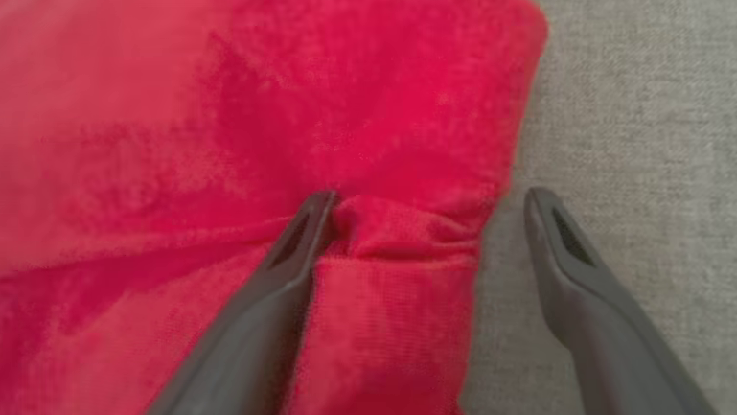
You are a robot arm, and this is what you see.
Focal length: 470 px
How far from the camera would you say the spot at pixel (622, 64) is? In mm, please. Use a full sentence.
Relative to the camera, the spot at pixel (622, 64) sits at a depth of 108 millimeters.

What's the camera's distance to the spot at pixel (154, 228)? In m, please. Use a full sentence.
In camera coordinates, the spot at pixel (154, 228) has a depth of 0.11 meters.

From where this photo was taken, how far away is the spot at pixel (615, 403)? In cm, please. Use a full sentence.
The estimated depth of the spot at pixel (615, 403) from the camera is 6 centimeters.

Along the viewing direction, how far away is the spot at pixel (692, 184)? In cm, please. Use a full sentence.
The camera sees the spot at pixel (692, 184) at a depth of 9 centimeters.

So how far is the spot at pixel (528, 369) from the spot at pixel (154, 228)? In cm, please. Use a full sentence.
From the spot at pixel (528, 369) to the spot at pixel (154, 228) it is 9 centimeters.

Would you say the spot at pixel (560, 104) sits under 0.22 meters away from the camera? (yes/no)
yes

